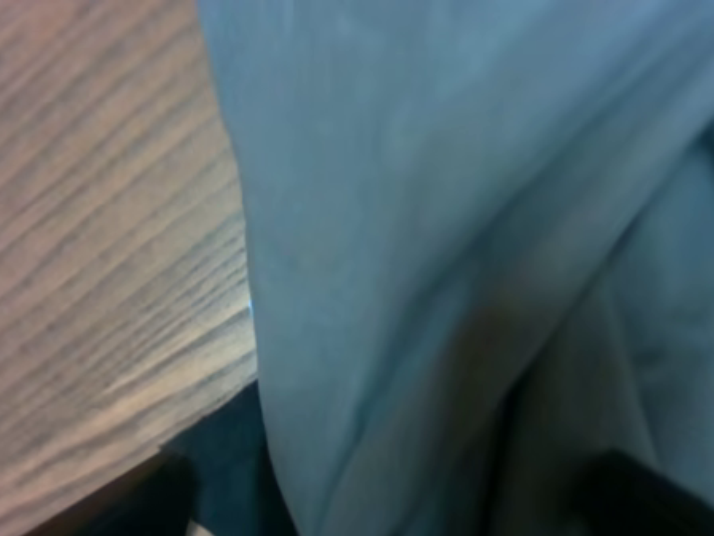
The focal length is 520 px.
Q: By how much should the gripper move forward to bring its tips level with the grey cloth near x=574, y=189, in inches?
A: about 2.5 inches
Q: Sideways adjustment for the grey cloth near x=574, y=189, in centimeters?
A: right 4.9 centimeters
